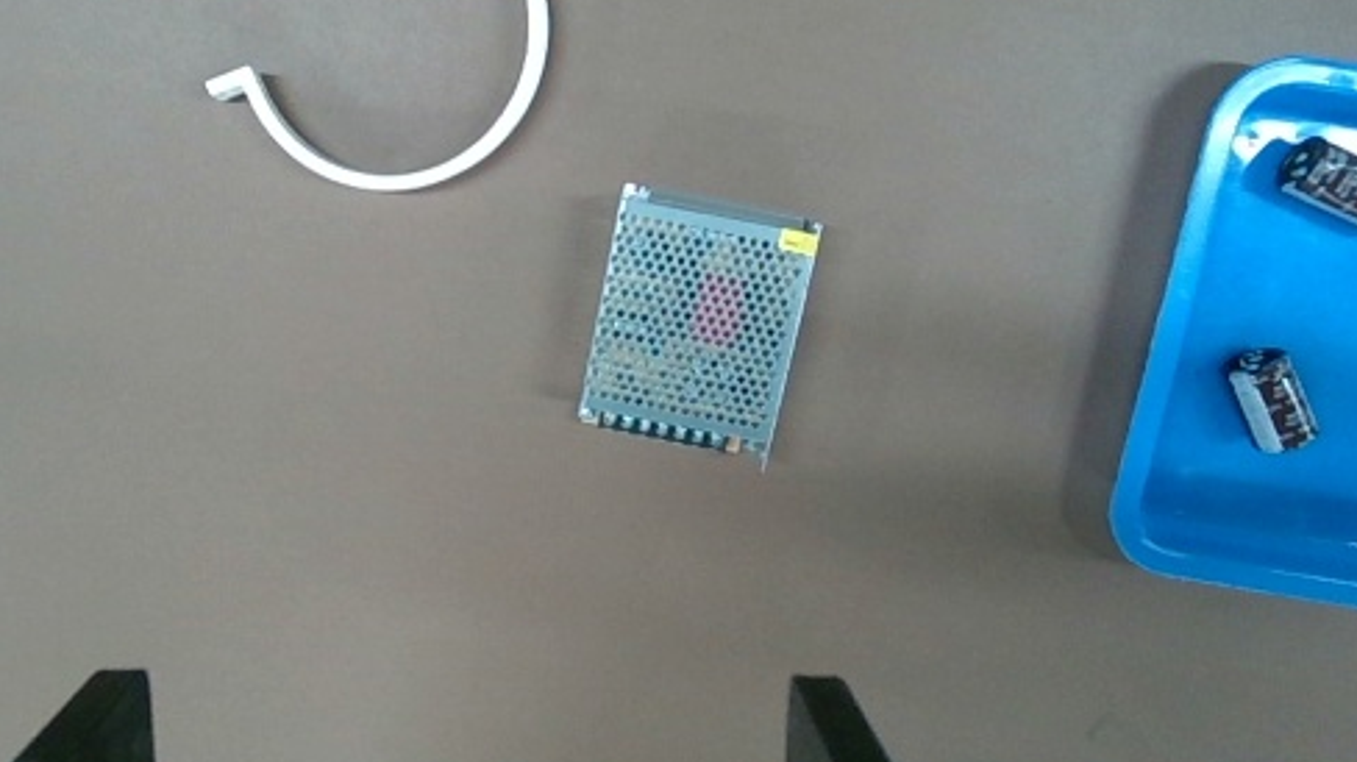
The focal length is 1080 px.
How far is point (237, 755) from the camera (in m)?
0.644
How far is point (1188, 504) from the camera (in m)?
0.574
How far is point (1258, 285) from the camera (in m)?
0.552
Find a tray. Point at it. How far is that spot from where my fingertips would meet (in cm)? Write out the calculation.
Where the fingertips would meet: pixel (469, 733), depth ≈ 16.4 cm
Tray: pixel (1316, 521), depth ≈ 57.0 cm
Forward = object depth - fingertip depth = 57.0 - 16.4 = 40.6 cm
Right of the fingertips ≈ 42.6 cm
Down from the fingertips ≈ 4.2 cm
Distance = √(forward² + right² + down²) = √(40.6² + 42.6² + 4.2²) = 59.0 cm
